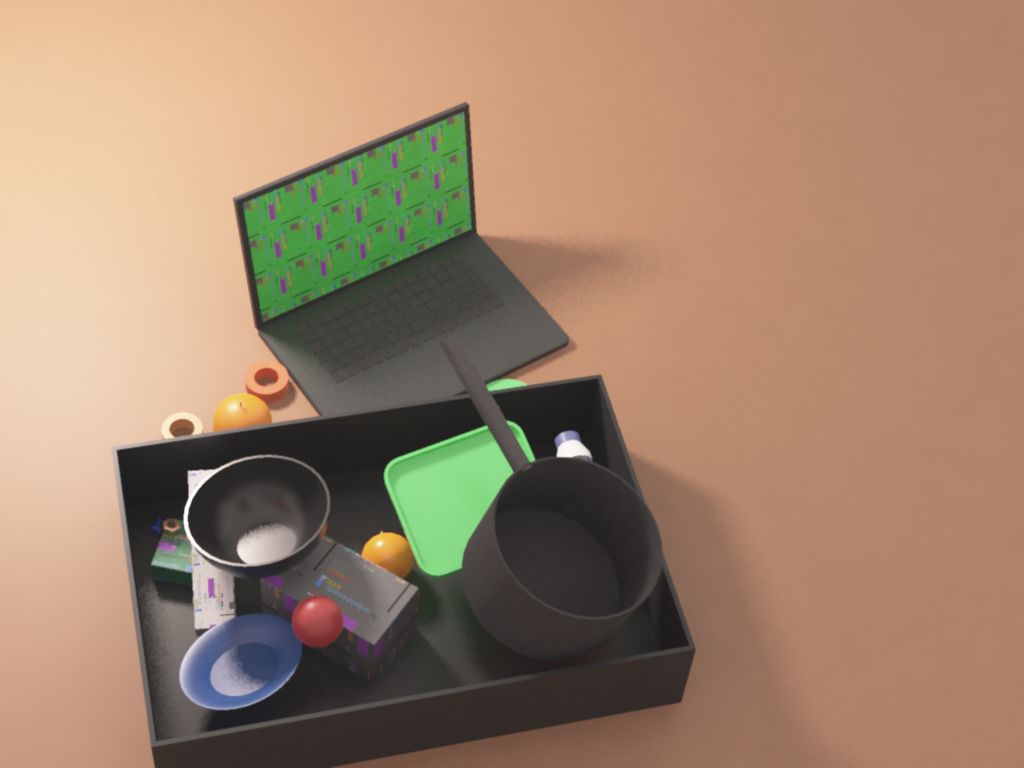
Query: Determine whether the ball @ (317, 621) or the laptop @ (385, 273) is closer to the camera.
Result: ball
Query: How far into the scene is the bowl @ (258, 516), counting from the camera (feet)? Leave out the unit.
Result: 7.1
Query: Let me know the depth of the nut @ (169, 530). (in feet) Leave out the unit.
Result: 7.2
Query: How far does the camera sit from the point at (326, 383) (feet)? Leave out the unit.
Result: 7.9
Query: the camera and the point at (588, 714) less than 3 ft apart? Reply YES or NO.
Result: NO
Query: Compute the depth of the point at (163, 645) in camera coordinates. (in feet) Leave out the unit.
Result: 7.1
